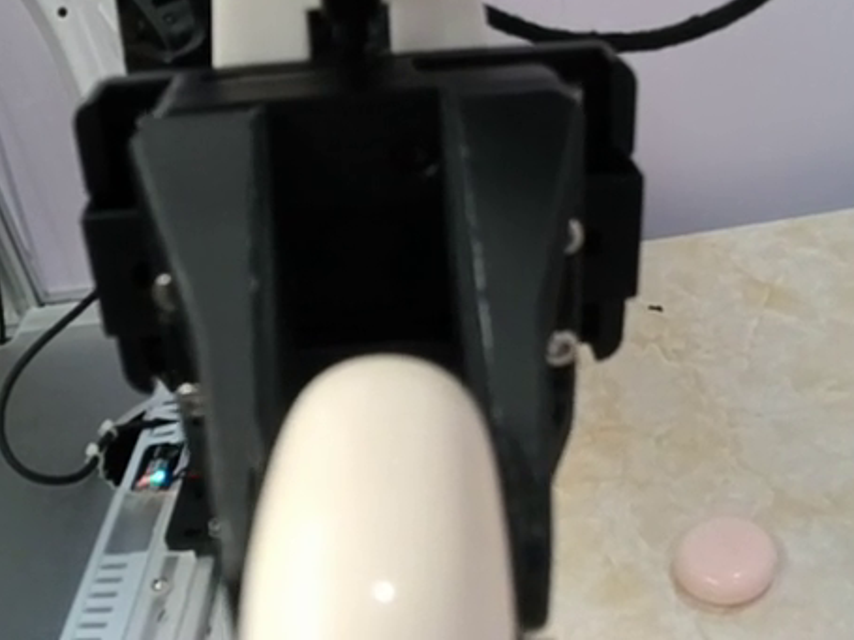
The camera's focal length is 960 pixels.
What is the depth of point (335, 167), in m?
0.156
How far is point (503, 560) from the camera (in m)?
0.078
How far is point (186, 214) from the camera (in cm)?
13.1
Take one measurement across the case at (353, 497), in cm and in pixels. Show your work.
Physical size ≈ 2.2 cm
Opposite edges: (259, 497), (502, 497)
Size in pixels = 502 - 259 = 243 px
